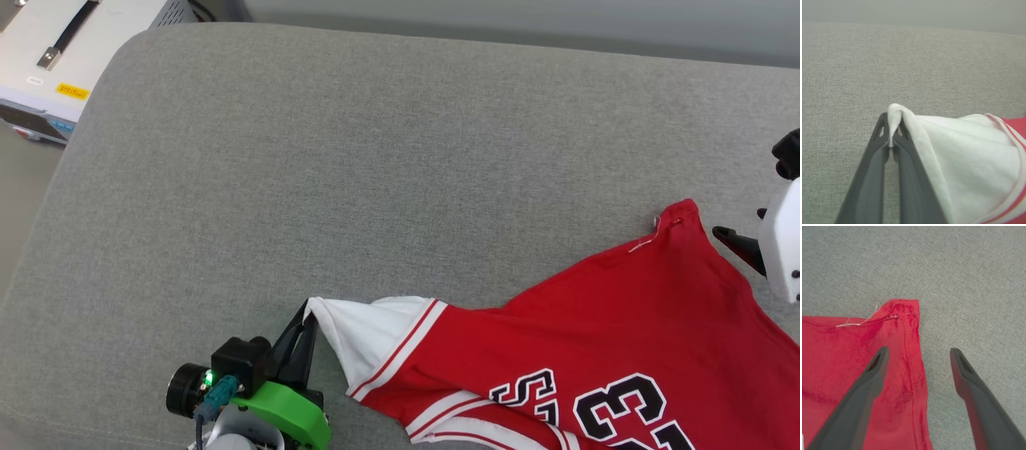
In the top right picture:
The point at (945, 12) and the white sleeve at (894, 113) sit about 63.6 centimeters from each other.
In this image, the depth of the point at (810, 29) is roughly 26.8 centimeters.
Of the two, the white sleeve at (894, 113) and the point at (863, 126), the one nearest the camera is the white sleeve at (894, 113).
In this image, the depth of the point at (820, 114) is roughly 14.8 centimeters.
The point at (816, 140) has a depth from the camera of 13.2 centimeters.
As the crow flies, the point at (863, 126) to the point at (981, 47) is 29.3 centimeters.
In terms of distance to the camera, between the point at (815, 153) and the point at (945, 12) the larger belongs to the point at (945, 12).
